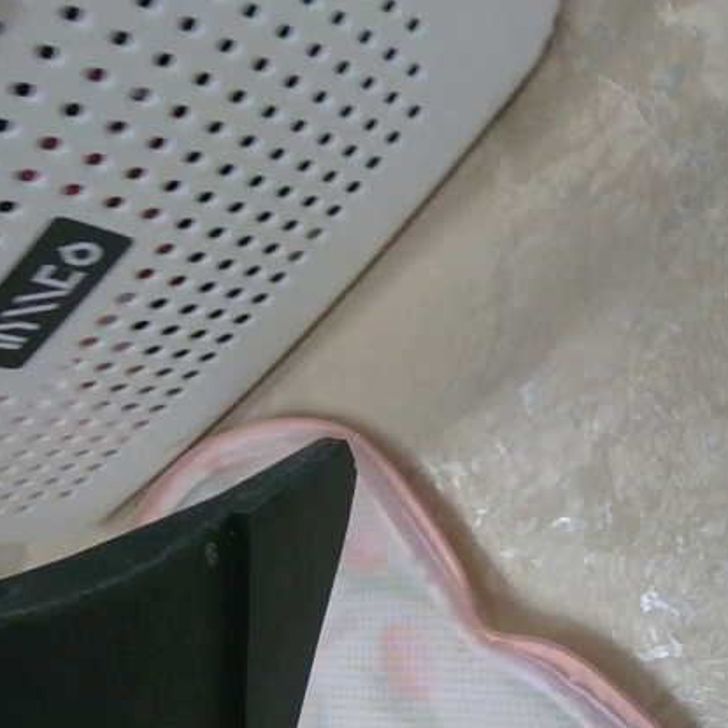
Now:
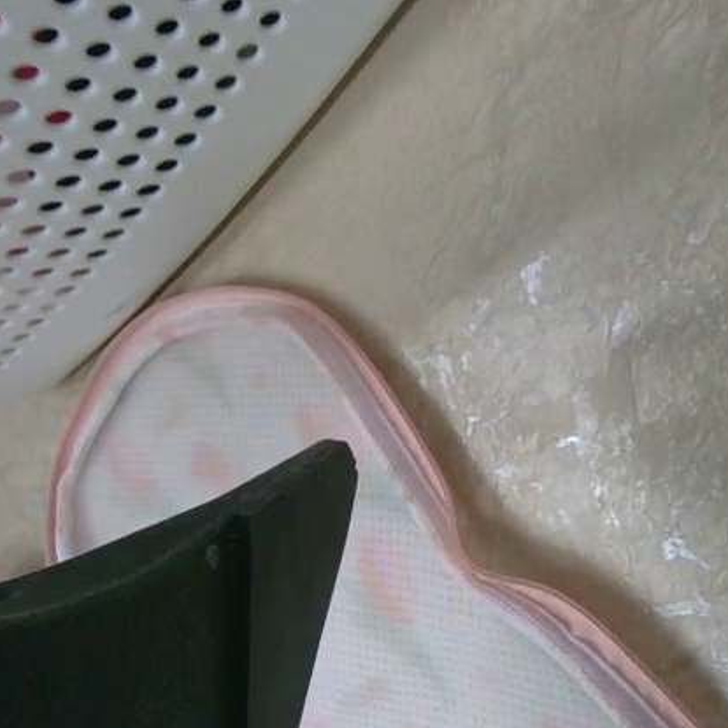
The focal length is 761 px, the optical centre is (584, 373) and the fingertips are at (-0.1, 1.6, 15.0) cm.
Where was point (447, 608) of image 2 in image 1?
[460, 678]
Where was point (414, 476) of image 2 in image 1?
[433, 561]
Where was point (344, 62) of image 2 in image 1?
[379, 242]
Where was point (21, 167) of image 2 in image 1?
[143, 318]
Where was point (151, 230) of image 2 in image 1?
[218, 372]
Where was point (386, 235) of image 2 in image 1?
[409, 370]
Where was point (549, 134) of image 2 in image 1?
[538, 286]
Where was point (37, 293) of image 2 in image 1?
[120, 426]
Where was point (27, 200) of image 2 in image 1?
[138, 345]
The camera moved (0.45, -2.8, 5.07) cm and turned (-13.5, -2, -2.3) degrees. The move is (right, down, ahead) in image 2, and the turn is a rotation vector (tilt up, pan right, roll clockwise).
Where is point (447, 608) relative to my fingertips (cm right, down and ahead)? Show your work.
In image 1: (460, 678)
Lens distortion: small
Without the rotation = (460, 678) rotated by (13.5, 2, 2.3) degrees = (486, 479)
Shift in y = 479 - 608 = -129 px
Pixels from centre = 479 - 373 = 106 px
Depth = (focal length * move down - pixels from centre * move ahead) / shift = (761 * (-2.8) - 106 * 5.07) / (-129) = (-2130.8 - 537.42) / (-129) = -2668.22 / (-129) = 20.7 cm
Right of the camera = (x - centre x) * depth / focal length = (447 - 584) * 20.7 / 761 = -3.7 cm
Down from the camera = (y - centre y) * depth / focal length = (608 - 373) * 20.7 / 761 = 6.4 cm
From the fingertips = (right, down, depth) - fingertips = (-3.7, 6.4, 20.7) - (-0.1, 1.6, 15.0) = (-3.6, 4.8, 5.7) cm
Between the fingers? no
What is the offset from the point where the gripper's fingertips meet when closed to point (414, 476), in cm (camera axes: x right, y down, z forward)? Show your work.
In image 1: (433, 561)
Lens distortion: small
Without the rotation = (433, 561) rotated by (13.5, 2, 2.3) degrees = (461, 372)
Shift in y = 372 - 476 = -104 px
Pixels from centre = 372 - 373 = -1 px
Depth = (focal length * move down - pixels from centre * move ahead) / shift = (761 * (-2.8) - (-1) * 5.07) / (-104) = (-2130.8 - (-5.07)) / (-104) = -2125.73 / (-104) = 20.4 cm
Right of the camera = (x - centre x) * depth / focal length = (414 - 584) * 20.4 / 761 = -4.6 cm
Down from the camera = (y - centre y) * depth / focal length = (476 - 373) * 20.4 / 761 = 2.8 cm
From the fingertips = (right, down, depth) - fingertips = (-4.6, 2.8, 20.4) - (-0.1, 1.6, 15.0) = (-4.5, 1.2, 5.4) cm
Between the fingers? no
